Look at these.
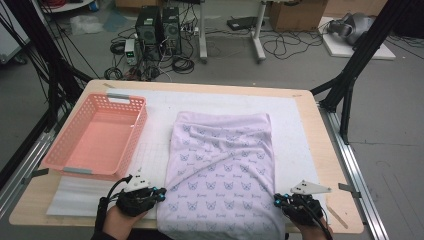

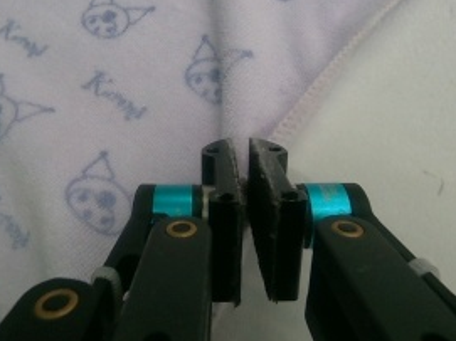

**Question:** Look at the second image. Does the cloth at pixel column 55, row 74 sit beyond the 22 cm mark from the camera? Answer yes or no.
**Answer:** no

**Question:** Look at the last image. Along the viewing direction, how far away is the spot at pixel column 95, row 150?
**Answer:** 11 cm

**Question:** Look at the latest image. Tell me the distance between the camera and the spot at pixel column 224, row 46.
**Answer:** 14 cm

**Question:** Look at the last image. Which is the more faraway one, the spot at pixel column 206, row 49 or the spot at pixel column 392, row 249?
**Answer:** the spot at pixel column 206, row 49

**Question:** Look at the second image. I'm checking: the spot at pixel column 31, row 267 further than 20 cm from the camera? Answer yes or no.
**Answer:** no

